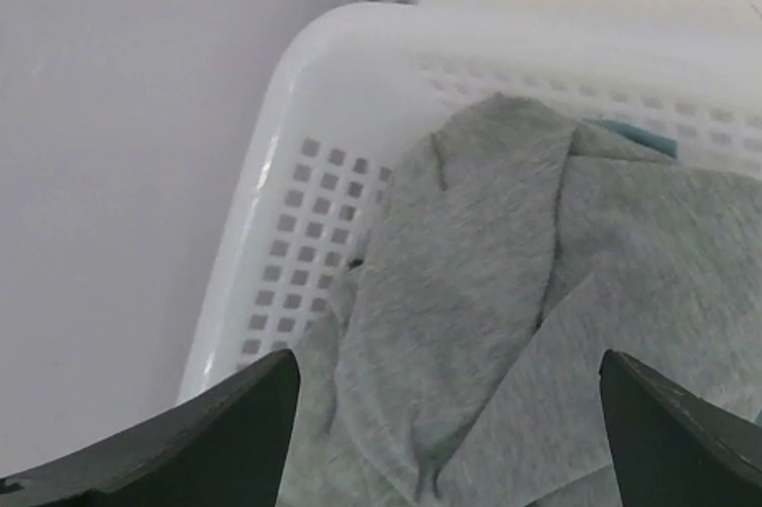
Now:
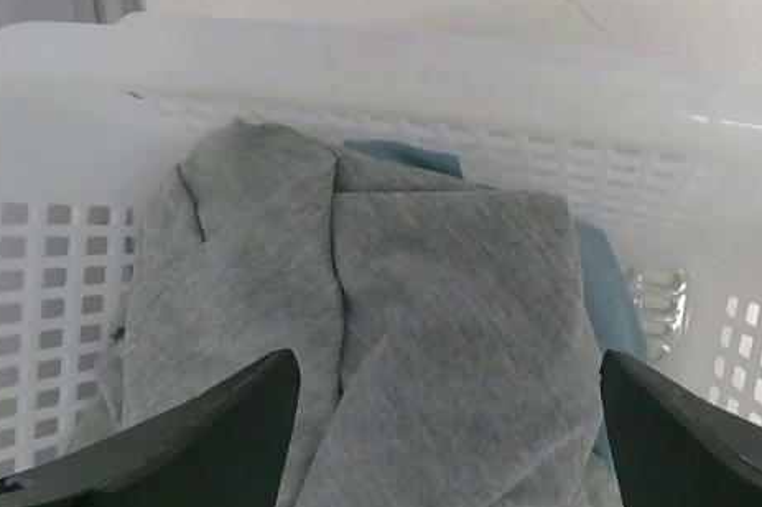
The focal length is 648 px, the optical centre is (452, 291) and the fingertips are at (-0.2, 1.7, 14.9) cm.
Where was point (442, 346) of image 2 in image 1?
[641, 287]
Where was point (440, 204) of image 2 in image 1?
[657, 173]
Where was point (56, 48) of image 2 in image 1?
[377, 22]
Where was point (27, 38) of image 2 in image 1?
[358, 14]
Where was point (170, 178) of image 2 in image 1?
[424, 142]
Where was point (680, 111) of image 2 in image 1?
out of view
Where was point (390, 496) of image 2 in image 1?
[568, 415]
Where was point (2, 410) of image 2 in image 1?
[263, 299]
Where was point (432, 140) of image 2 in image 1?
[657, 123]
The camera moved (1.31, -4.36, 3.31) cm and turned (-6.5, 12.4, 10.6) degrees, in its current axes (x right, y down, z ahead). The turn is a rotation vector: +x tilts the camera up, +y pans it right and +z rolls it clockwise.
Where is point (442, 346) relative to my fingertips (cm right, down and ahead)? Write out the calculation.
Same point in image 1: (641, 287)
Lens distortion: small
Corrected for the turn = (641, 287) rotated by (6.5, -12.4, -10.6) degrees = (487, 194)
Shift in y = 194 − 346 = -152 px
Pixels from centre = 194 − 291 = -97 px
Depth = (focal length × move down − pixels from centre × move ahead) ÷ shift = (648 × (-4.36) − (-97) × 3.31) ÷ (-152) = (-2825.28 − (-321.07)) ÷ (-152) = -2504.21 ÷ (-152) = 16.5 cm
Right of the camera = (x − centre x) × depth ÷ focal length = (442 − 452) × 16.5 ÷ 648 = -0.3 cm
Down from the camera = (y − centre y) × depth ÷ focal length = (346 − 291) × 16.5 ÷ 648 = 1.4 cm
Offset = (right, down, depth) − fingertips = (-0.3, 1.4, 16.5) − (-0.2, 1.7, 14.9) = (-0.1, -0.3, 1.6) cm
Would the fingertips close on that exact spot? maybe
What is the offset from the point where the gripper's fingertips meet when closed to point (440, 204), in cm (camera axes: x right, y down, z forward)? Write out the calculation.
Same point in image 1: (657, 173)
Lens distortion: small
Corrected for the turn = (657, 173) rotated by (6.5, -12.4, -10.6) degrees = (484, 79)
Shift in y = 79 − 204 = -125 px
Pixels from centre = 79 − 291 = -212 px
Depth = (focal length × move down − pixels from centre × move ahead) ÷ shift = (648 × (-4.36) − (-212) × 3.31) ÷ (-125) = (-2825.28 − (-701.72)) ÷ (-125) = -2123.56 ÷ (-125) = 17.0 cm
Right of the camera = (x − centre x) × depth ÷ focal length = (440 − 452) × 17.0 ÷ 648 = -0.3 cm
Down from the camera = (y − centre y) × depth ÷ focal length = (204 − 291) × 17.0 ÷ 648 = -2.3 cm
Offset = (right, down, depth) − fingertips = (-0.3, -2.3, 17.0) − (-0.2, 1.7, 14.9) = (-0.1, -4.0, 2.1) cm
Would the fingertips close on that exact spot? no
